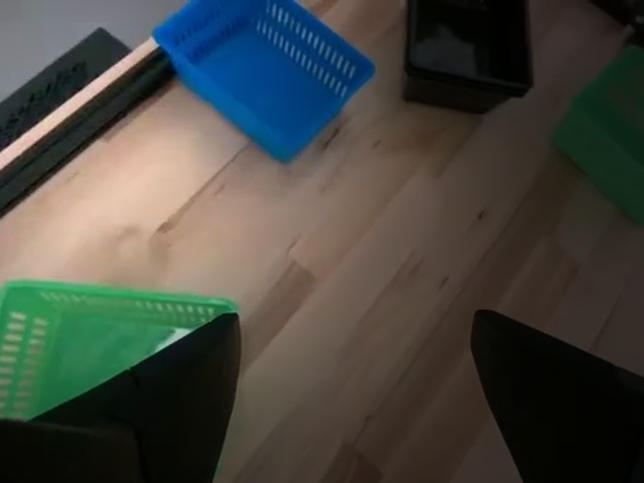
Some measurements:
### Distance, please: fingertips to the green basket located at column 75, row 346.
11.8 inches

